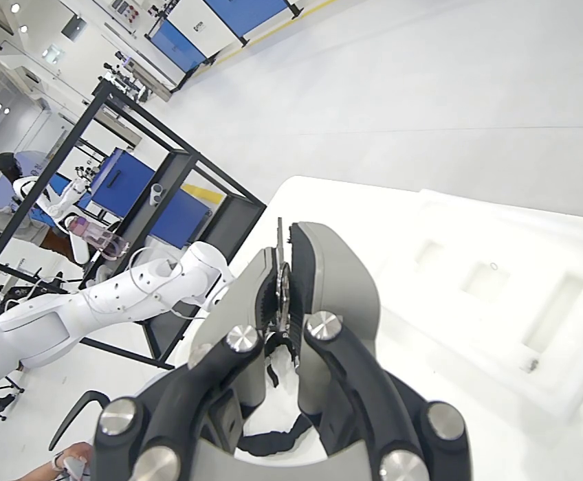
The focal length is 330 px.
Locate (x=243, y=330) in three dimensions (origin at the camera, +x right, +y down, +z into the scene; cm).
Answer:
(-1.3, 2.4, 8.8)

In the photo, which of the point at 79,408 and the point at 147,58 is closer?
the point at 79,408

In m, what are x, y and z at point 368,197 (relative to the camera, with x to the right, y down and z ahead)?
(0.159, -0.090, 0.689)

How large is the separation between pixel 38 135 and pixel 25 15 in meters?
2.029

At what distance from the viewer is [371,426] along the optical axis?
0.207 feet

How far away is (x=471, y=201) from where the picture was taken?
1.581 ft

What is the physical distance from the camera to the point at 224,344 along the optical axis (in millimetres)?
84

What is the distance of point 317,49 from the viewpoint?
9.688 ft

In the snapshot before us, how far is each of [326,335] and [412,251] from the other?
47.1cm

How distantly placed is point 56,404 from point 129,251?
284.6 centimetres

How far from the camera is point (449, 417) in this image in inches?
2.69

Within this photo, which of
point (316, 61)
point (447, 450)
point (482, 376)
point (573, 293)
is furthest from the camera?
point (316, 61)

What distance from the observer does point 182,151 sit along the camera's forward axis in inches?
50.56

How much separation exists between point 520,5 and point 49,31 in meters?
7.114

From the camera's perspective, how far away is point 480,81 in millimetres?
1501

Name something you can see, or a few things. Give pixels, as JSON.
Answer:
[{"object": "thin metal key", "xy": [281, 268]}]

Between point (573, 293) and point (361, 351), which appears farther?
point (573, 293)

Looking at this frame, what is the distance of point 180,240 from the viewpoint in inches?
93.65
